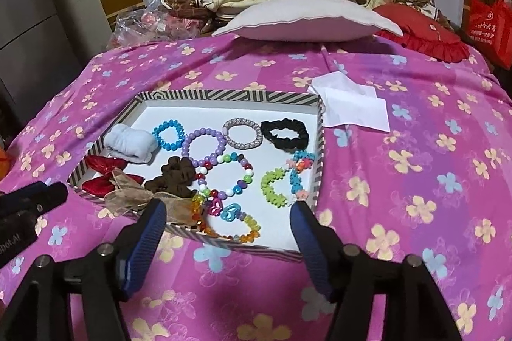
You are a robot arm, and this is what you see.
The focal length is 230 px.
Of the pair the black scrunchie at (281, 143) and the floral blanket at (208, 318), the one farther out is the black scrunchie.
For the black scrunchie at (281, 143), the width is 61 millimeters.
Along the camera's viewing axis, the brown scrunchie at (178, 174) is 275 millimeters out.
